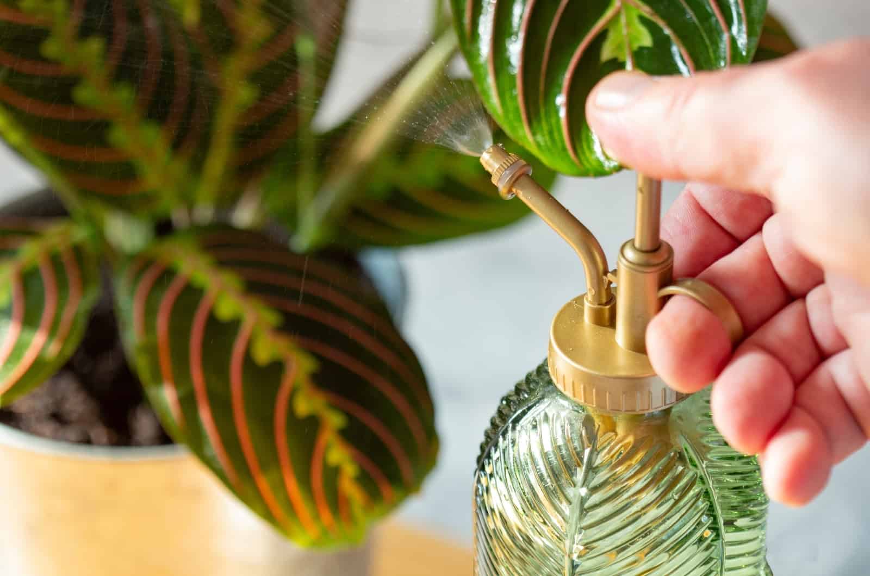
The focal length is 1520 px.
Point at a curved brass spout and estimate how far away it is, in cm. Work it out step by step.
Pixel: (560, 223)
Edge pixels: (494, 144), (613, 318)
Size in the image = sqrt((613 - 494)^2 + (318 - 144)^2) = 211 px
Physical size: about 3.9 cm
Distance = focal length * physical size / size in the image = 1520 * 3.9 / 211 = 28.1 cm
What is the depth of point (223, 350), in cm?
41.6
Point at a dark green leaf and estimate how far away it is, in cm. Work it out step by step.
Pixel: (279, 377)
Edge pixels: (149, 250), (402, 498)
Size in the image = sqrt((402 - 149)^2 + (498 - 250)^2) = 354 px
Physical size: about 9.8 cm
Distance = focal length * physical size / size in the image = 1520 * 9.8 / 354 = 42.1 cm
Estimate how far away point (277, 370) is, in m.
0.415
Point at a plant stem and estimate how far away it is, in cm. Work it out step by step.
Pixel: (370, 145)
Edge pixels: (297, 248), (452, 30)
Size in the image = sqrt((452 - 297)^2 + (248 - 30)^2) = 267 px
Physical size: about 7.9 cm
Distance = focal length * physical size / size in the image = 1520 * 7.9 / 267 = 45.0 cm
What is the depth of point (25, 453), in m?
0.426
